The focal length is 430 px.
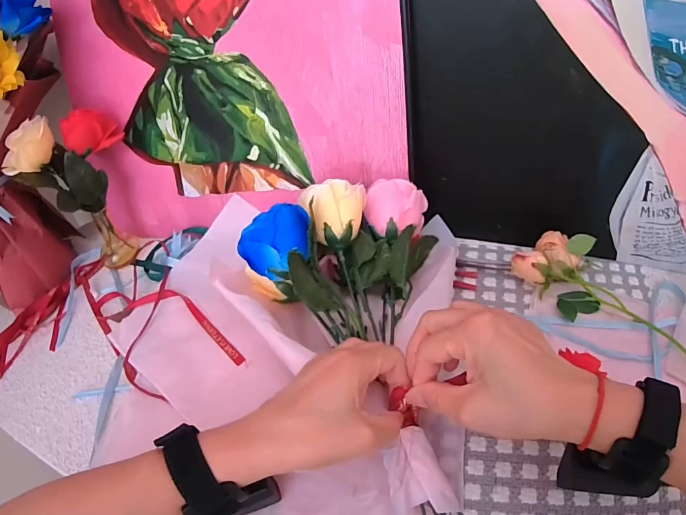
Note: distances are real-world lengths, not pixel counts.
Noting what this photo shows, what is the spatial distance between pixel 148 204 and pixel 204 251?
0.141 meters

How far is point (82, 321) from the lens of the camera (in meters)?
0.430

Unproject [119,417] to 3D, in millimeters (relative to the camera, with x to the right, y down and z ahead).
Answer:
(-203, 140, 323)

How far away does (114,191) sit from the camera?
1.723ft

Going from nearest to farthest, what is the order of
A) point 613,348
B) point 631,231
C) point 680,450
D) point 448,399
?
point 680,450, point 448,399, point 613,348, point 631,231

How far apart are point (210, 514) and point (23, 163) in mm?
392

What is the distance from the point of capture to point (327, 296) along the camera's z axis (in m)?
0.325

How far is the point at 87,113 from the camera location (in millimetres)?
391

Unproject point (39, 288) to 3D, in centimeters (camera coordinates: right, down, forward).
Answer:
(-39.5, 3.3, 44.7)

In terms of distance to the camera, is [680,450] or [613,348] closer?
[680,450]

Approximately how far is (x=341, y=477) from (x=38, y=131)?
443mm

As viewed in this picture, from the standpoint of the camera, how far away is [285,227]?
329 mm

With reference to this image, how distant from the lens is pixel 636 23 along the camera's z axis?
0.841ft

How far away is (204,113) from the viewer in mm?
419

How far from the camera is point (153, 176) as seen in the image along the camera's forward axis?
0.485 meters

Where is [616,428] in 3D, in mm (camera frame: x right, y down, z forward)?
(136, 83, 166)

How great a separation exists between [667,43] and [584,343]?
285 millimetres

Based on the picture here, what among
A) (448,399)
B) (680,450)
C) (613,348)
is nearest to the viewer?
(680,450)

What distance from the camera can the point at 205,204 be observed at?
48.3 centimetres

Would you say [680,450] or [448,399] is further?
[448,399]

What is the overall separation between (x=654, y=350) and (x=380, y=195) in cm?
29.1

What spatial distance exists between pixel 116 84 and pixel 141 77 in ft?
0.134

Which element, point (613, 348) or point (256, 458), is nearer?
point (256, 458)
